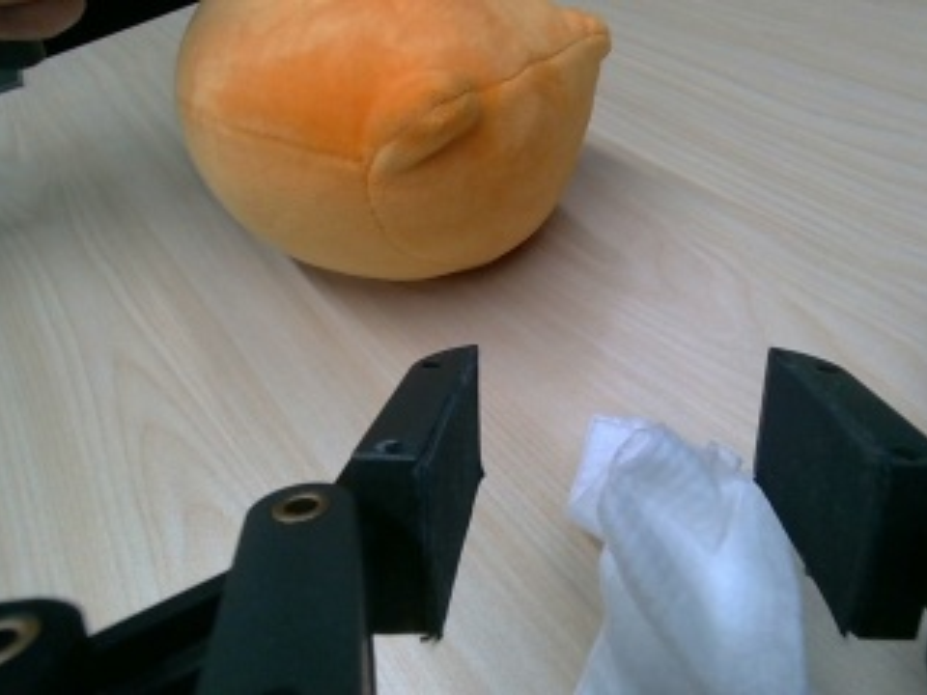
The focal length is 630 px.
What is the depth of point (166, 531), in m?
0.185
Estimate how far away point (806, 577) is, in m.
0.151
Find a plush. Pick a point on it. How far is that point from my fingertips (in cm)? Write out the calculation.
Where the fingertips would meet: at (608, 384), depth ≈ 11.2 cm
Plush: at (386, 114), depth ≈ 17.0 cm
Forward = object depth − fingertip depth = 17.0 − 11.2 = 5.8 cm
Right of the fingertips ≈ -5.5 cm
Down from the fingertips ≈ -7.0 cm
Distance = √(forward² + right² + down²) = √(5.8² + (-5.5)² + (-7.0)²) = 10.6 cm
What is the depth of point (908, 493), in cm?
7.0
